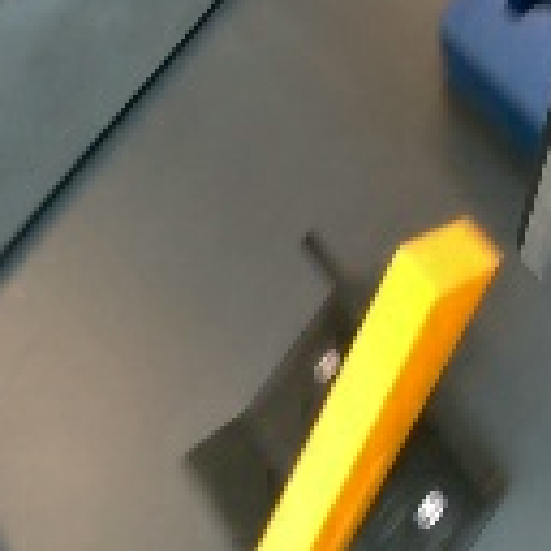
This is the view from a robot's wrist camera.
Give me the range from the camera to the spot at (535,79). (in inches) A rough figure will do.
The depth is 12 in.
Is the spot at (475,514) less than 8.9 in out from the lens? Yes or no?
No
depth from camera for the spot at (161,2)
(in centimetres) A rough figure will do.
I'd say 42 cm.
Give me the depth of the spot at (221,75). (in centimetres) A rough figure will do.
Roughly 43 cm from the viewpoint.
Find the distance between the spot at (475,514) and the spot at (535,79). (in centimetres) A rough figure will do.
My estimate is 16 cm.
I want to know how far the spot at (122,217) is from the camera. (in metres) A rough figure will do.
The depth is 0.43 m.
